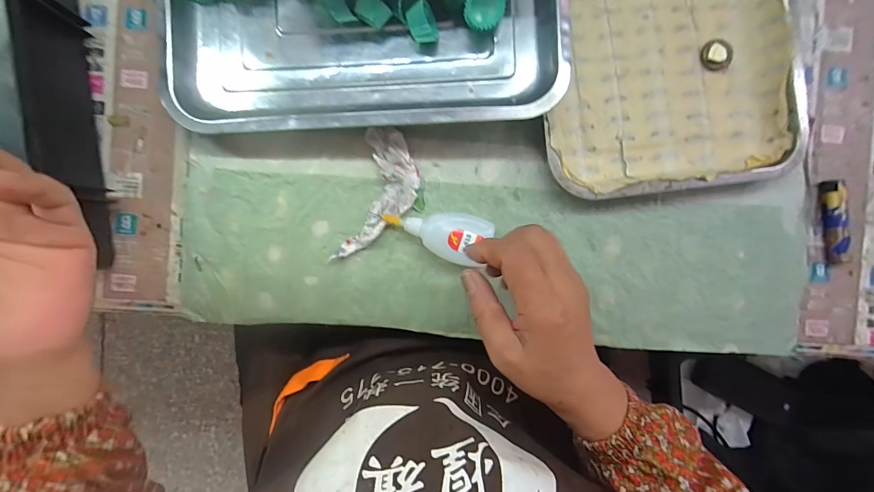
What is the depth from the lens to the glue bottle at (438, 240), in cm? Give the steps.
Edge pixels: (382, 216), (495, 232)
Actual size across the line of sight ≈ 10.3 cm
Size in the image = √((495 - 382)² + (232 - 216)²) = 114 px
Focal length ≈ 370 px
Depth = focal length × actual size / size in the image = 370 × 10.3 / 114 = 33.4 cm
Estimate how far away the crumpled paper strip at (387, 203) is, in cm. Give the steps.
Edge pixels: (387, 127), (350, 255)
Actual size across the line of sight ≈ 12.4 cm
Size in the image = √((387 - 350)² + (255 - 127)²) = 133 px
Depth = focal length × actual size / size in the image = 370 × 12.4 / 133 = 34.5 cm
